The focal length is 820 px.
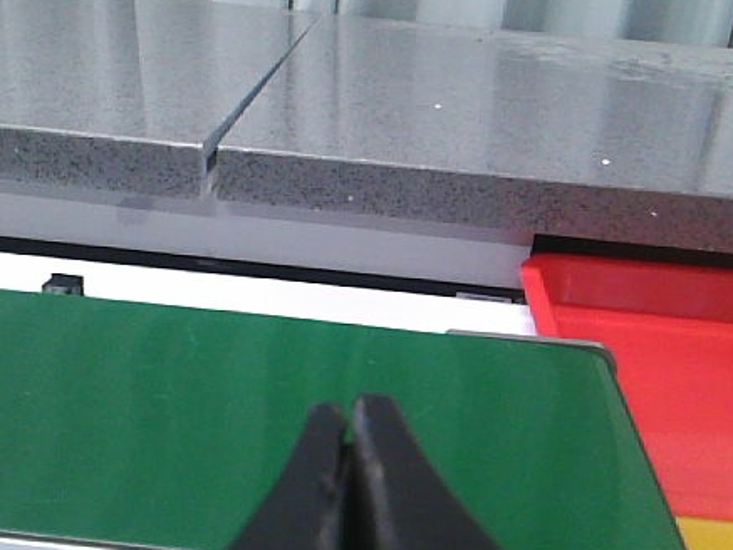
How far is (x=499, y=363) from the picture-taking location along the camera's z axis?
373 millimetres

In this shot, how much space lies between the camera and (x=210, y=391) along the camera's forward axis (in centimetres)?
33.5

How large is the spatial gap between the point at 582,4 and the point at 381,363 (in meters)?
1.004

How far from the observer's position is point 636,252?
55.9cm

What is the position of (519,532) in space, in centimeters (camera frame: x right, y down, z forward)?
(5.0, 8.5, 28.0)

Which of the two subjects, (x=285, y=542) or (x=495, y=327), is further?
(x=495, y=327)

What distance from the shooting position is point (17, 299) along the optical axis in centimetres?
38.5

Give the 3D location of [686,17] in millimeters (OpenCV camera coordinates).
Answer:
(455, -367, 1182)

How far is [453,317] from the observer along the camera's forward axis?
1.803 feet

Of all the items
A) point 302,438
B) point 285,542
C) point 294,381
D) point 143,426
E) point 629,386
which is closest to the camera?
point 285,542

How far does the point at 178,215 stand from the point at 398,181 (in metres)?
0.155

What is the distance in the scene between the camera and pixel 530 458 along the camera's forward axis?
315 millimetres

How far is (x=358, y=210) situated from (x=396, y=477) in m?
0.457

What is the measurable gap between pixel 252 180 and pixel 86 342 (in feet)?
0.680

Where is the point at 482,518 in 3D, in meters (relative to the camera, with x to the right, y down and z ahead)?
(0.039, 0.082, 0.284)

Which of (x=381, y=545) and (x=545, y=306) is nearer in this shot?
(x=381, y=545)

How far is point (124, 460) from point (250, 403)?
0.056 meters

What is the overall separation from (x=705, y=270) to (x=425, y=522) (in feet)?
1.715

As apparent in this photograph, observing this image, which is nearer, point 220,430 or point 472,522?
point 472,522

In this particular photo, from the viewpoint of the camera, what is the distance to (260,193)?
54.1 centimetres

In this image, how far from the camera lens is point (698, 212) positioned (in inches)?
20.75

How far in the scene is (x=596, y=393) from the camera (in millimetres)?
358

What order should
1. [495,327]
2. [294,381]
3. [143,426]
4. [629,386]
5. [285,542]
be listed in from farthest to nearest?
[495,327]
[629,386]
[294,381]
[143,426]
[285,542]
